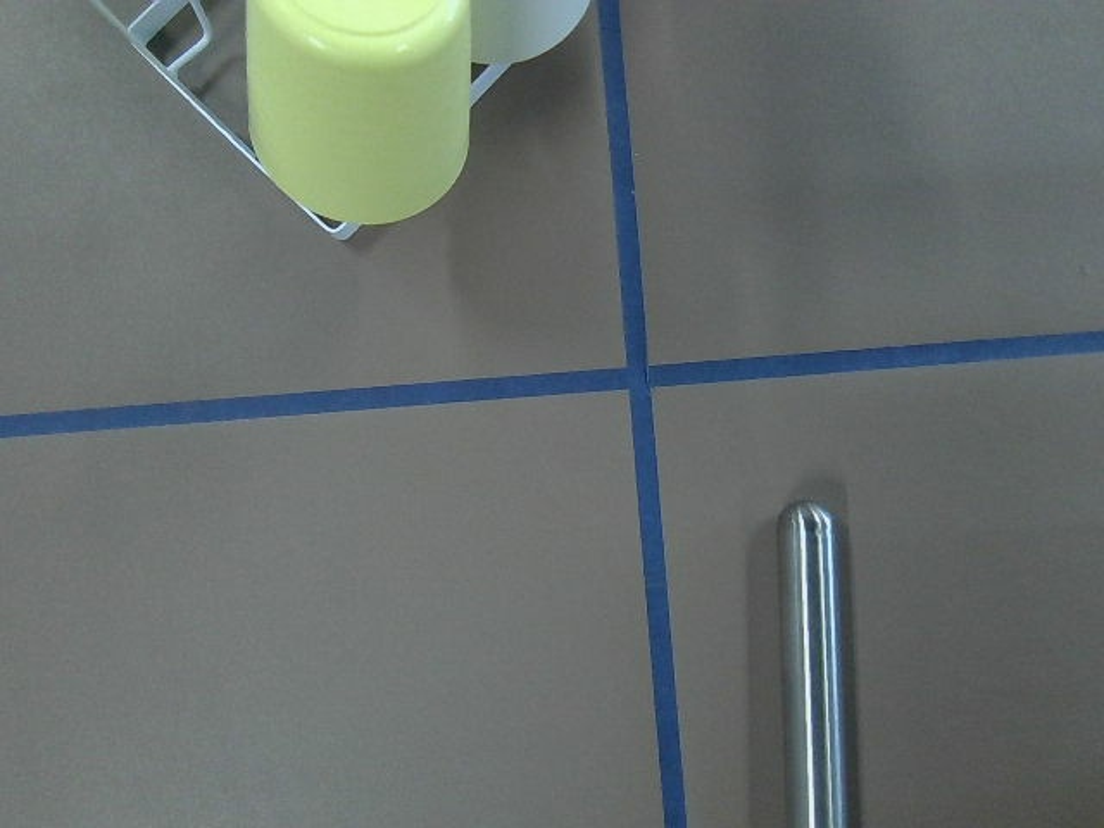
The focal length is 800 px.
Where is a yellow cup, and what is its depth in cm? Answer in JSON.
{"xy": [357, 81], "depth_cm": 21.3}
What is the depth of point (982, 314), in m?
0.36
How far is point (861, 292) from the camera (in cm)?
36.1
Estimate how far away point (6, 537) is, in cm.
35.7
